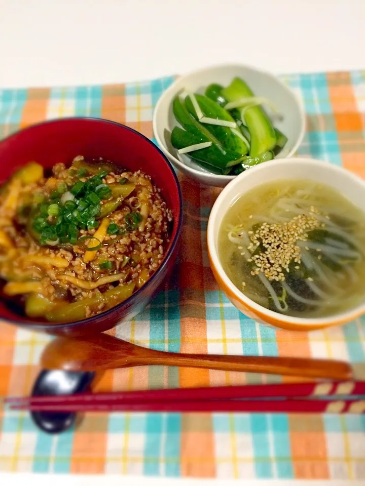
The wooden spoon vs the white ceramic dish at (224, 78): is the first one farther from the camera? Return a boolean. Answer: false
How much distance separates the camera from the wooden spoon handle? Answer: approx. 33.4 centimeters
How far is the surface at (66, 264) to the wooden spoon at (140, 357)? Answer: approx. 7.5 centimeters
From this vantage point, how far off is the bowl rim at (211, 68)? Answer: approx. 41.4 centimeters
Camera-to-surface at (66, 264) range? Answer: approx. 32.4 centimeters
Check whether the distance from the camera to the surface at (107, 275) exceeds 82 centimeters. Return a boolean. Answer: false
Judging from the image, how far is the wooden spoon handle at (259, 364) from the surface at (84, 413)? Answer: approx. 11.0 centimeters
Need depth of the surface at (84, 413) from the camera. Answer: approx. 32.9 centimeters
